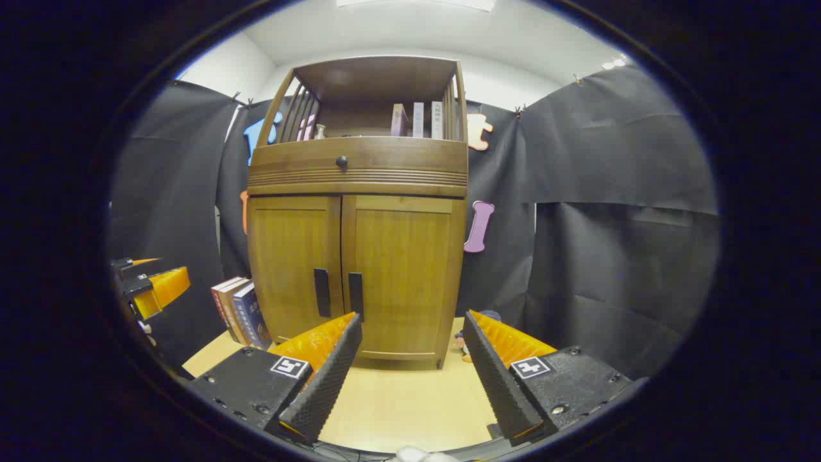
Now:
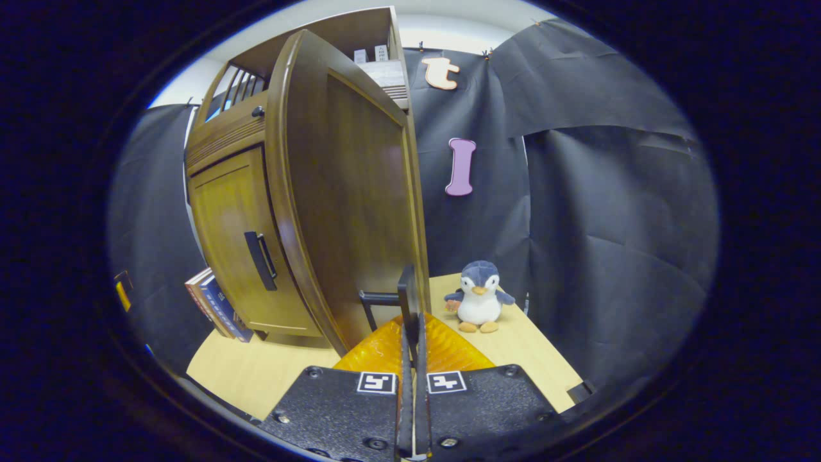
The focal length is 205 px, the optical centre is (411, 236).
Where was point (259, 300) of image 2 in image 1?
[299, 321]
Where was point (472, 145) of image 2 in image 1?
[491, 208]
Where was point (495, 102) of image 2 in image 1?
[517, 166]
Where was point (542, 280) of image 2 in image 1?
[532, 329]
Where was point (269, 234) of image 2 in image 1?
[333, 273]
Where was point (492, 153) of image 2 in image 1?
[506, 216]
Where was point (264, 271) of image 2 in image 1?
[324, 302]
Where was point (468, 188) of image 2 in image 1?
[481, 247]
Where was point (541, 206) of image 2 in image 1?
[540, 266]
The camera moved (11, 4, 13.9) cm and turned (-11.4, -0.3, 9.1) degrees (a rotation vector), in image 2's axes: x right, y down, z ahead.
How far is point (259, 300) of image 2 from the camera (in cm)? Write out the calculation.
Match in image 1: (299, 321)
Lens distortion: too large to triangulate
Depth ≈ 39.7 cm
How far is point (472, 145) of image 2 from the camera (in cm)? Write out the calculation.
Match in image 1: (491, 208)
Lens distortion: too large to triangulate
Depth ≈ 86.2 cm
